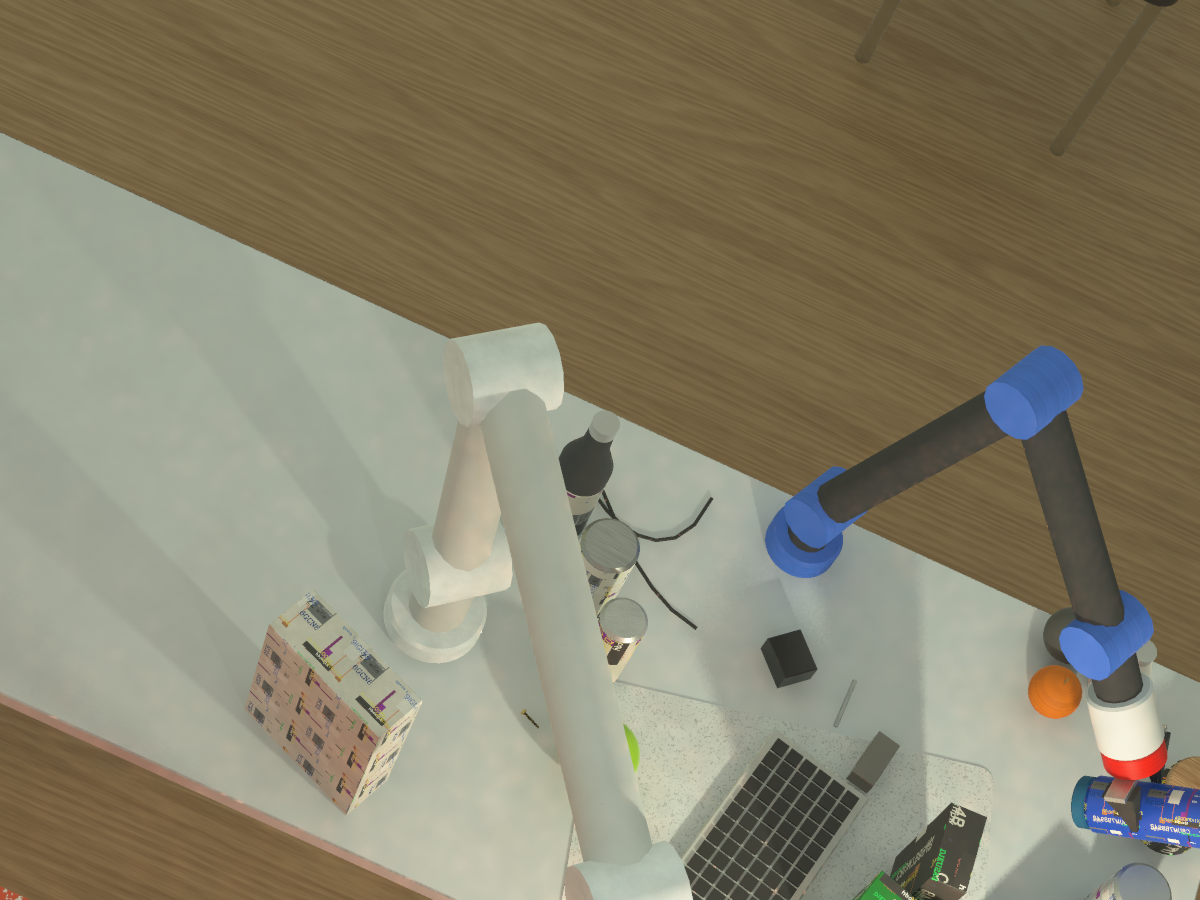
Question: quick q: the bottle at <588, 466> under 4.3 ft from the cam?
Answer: no

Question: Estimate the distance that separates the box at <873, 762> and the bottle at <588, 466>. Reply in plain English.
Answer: Roughly 1.5 ft.

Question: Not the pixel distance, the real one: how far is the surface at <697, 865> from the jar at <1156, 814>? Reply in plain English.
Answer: I get 1.6 ft.

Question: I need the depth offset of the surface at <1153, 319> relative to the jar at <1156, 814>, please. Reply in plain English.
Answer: The surface at <1153, 319> is farther by 5.5 ft.

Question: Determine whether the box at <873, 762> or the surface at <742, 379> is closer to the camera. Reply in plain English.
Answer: It looks like the box at <873, 762> is nearer.

